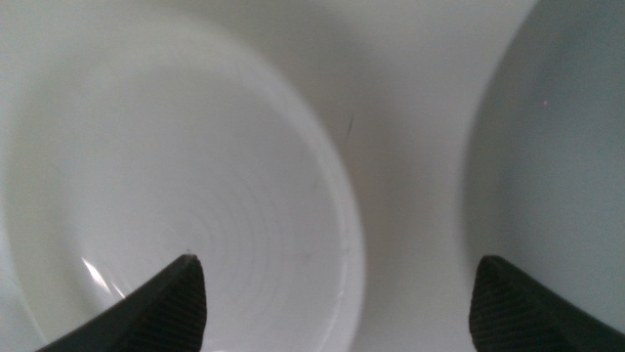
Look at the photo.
- Taking the white bowl seen at column 167, row 186 as the fixed target, in which direction, right or left, must the grey bowl seen at column 562, row 147 travel within the frame?
= left
- If the gripper has to get away from the grey bowl seen at column 562, row 147, which way should it move vertically in the image, down or up?
= down
